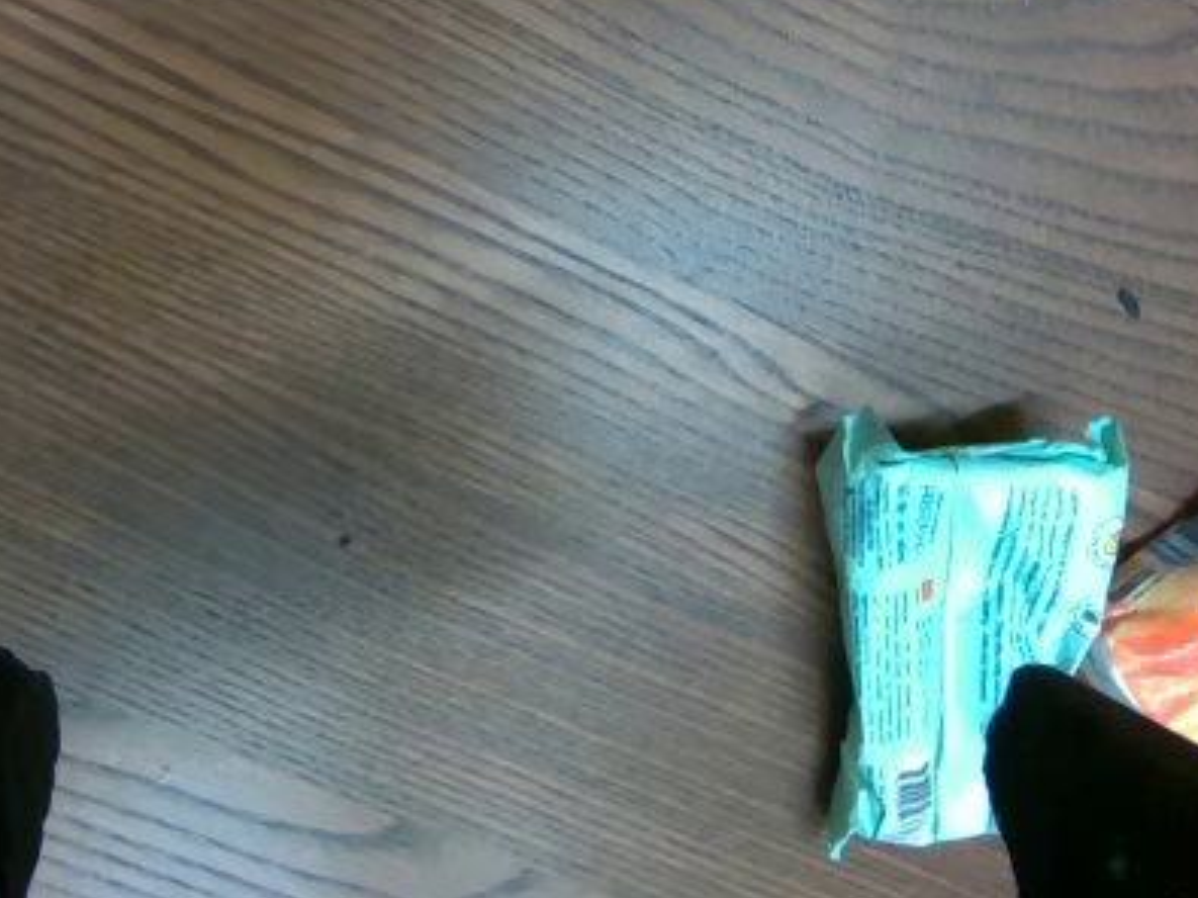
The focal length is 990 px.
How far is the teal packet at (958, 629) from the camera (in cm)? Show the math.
Physical span: about 6.6 cm
Endpoints: (844, 634), (1098, 625)
Span in pixels = sqrt((1098 - 844)^2 + (634 - 625)^2) = 254 px
Distance from the camera = focal length * physical span / span in pixels = 990 * 6.6 / 254 = 25.7 cm
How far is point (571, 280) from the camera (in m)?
0.252
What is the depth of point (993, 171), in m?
0.259
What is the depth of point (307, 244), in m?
0.245
